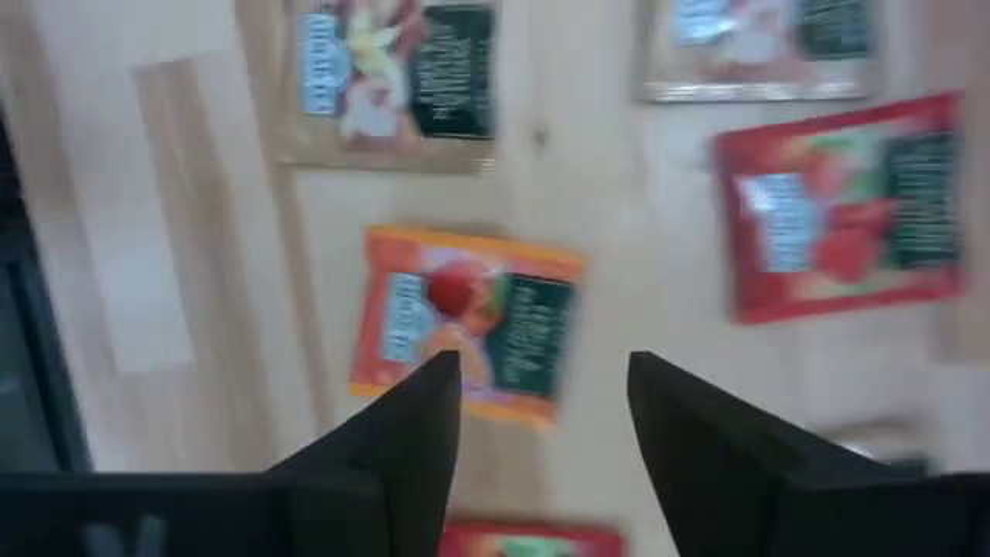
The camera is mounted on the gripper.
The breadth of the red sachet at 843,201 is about 3 in.
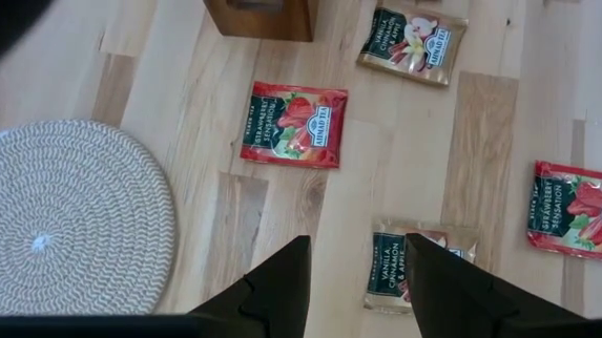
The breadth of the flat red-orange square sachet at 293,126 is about 3 in.
